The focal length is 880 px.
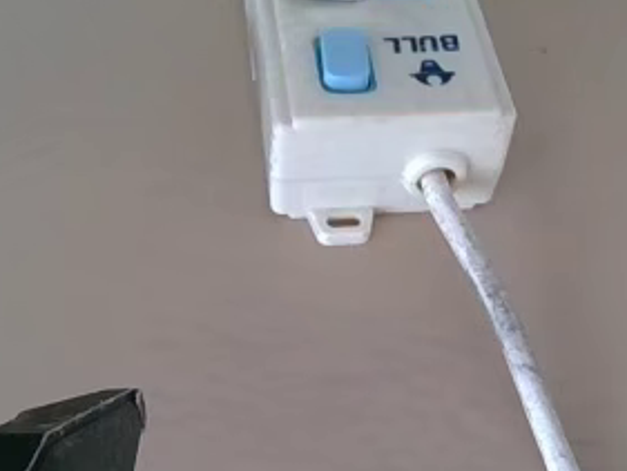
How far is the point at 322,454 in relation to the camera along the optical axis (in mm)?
201

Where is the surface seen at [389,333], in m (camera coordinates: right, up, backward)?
(0.019, -0.025, -0.223)

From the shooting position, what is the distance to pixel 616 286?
0.781 ft

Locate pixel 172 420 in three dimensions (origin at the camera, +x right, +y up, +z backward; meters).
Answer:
(-0.033, -0.043, -0.203)

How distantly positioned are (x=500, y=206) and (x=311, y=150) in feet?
0.211

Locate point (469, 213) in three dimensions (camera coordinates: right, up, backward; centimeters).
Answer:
(4.4, 0.6, -25.0)

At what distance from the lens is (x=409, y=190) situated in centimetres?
23.5

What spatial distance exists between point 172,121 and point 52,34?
52mm

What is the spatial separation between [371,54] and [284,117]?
31mm

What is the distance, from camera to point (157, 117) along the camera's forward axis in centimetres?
26.2

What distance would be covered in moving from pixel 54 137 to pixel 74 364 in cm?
7.4

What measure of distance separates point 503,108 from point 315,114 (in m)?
0.047

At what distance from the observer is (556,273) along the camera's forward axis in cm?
23.9

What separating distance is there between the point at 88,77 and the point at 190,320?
0.300 feet

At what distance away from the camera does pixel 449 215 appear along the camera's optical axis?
218 mm

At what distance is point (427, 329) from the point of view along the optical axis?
0.225 meters

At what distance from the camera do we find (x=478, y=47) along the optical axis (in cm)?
23.5

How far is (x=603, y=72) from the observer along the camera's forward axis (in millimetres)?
293
